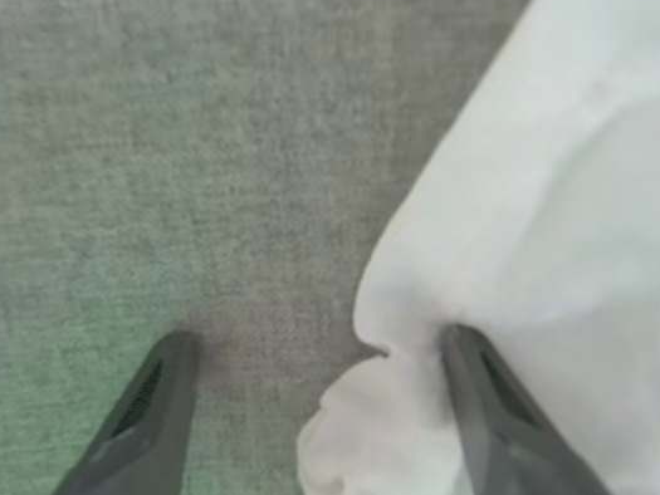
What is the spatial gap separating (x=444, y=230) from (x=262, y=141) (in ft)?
0.099

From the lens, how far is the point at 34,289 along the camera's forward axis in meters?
0.095

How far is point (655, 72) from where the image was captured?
8.9 cm

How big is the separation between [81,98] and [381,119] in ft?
0.144

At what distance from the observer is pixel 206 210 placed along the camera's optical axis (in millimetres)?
93

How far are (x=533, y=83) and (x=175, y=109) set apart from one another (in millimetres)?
52

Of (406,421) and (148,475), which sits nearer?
(148,475)

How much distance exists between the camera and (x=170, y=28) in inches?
3.47

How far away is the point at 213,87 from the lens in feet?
0.294

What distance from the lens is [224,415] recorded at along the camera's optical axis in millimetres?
99

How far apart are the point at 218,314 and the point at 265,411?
1.8cm

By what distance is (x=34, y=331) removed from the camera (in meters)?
0.096

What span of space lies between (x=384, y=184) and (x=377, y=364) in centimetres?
2.9

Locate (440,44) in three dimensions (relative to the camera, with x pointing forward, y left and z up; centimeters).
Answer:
(8.9, -1.6, 2.9)

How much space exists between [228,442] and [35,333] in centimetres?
3.5

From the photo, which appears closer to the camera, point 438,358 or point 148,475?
point 148,475

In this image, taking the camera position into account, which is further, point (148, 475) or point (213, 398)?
point (213, 398)

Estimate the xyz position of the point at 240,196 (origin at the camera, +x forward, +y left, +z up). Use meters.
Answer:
(0.092, 0.013, 0.008)

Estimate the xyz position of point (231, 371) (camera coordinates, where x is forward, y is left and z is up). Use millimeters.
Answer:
(98, 16, -20)

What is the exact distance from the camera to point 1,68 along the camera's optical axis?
0.089 meters

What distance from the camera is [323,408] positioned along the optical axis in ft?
0.322
